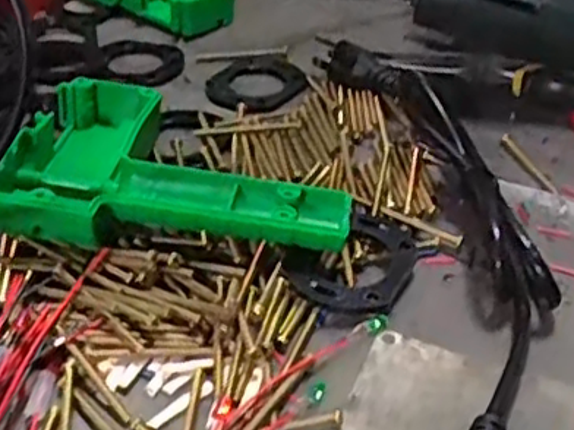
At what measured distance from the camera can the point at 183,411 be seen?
11.85 inches

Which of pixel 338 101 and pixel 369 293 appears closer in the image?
pixel 369 293

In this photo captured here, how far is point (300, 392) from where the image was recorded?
0.31 m

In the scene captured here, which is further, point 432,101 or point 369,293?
point 432,101

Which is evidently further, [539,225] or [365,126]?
[365,126]

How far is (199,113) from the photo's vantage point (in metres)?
0.46

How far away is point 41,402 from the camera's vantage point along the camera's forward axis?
0.986ft

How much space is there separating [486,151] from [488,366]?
16.4cm

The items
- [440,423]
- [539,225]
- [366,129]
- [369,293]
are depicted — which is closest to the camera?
[440,423]

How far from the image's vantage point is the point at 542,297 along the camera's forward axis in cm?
33.2

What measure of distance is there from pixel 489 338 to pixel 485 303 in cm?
2.4

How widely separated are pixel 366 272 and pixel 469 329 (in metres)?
0.05

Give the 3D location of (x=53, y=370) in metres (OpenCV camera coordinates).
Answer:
(-0.086, 0.057, 0.311)

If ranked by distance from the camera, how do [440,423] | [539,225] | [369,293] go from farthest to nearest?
[539,225] → [369,293] → [440,423]

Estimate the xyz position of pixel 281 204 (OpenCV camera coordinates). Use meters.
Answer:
(-0.002, -0.005, 0.357)

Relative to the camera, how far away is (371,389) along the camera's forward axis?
1.007 feet

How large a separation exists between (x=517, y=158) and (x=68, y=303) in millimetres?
242

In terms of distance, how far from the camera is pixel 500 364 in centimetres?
32.0

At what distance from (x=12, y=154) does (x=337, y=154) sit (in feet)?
0.52

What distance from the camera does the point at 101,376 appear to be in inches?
12.25

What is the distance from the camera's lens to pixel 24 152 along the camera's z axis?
38.1cm

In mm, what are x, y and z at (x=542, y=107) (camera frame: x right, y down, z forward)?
(145, -61, 479)
